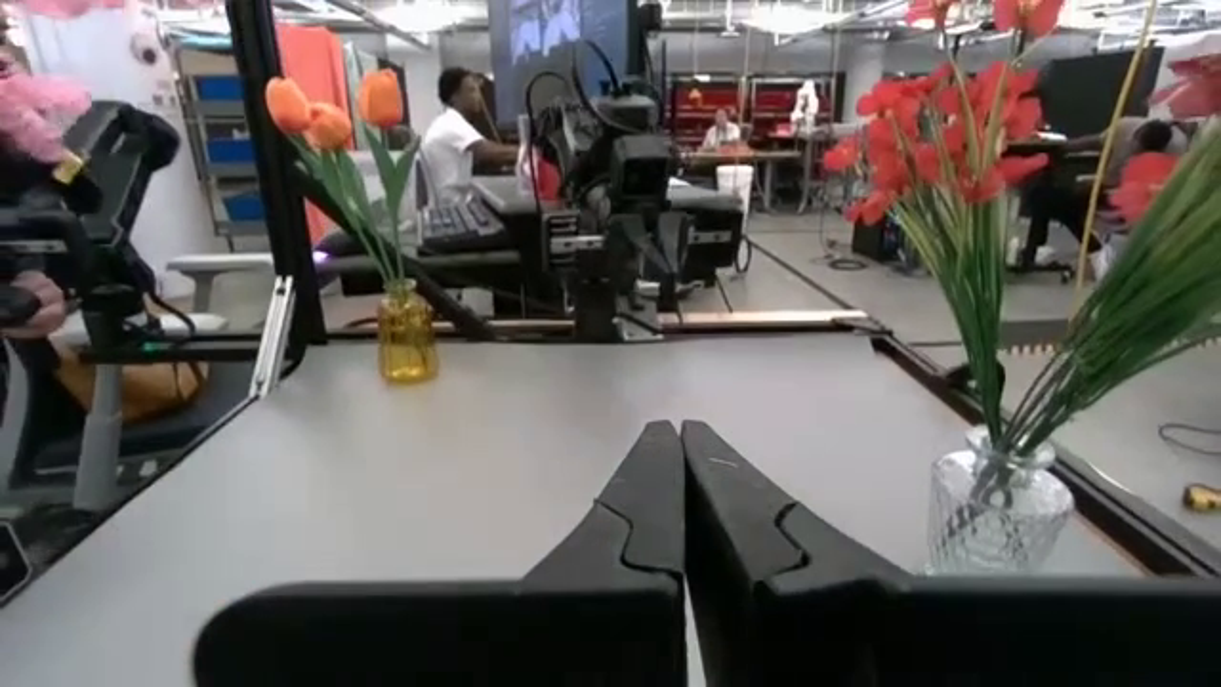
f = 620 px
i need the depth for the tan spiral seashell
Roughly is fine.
Tan spiral seashell not found.

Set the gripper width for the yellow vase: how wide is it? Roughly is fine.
Approximately 6 cm.

